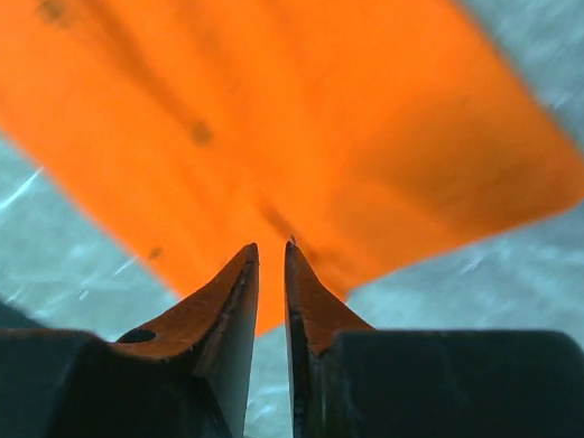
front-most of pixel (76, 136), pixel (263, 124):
Pixel (263, 124)
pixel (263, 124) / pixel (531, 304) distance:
15 cm
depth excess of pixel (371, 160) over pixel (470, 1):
4 cm
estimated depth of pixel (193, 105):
19 cm
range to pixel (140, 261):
27 cm
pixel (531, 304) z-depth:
21 cm
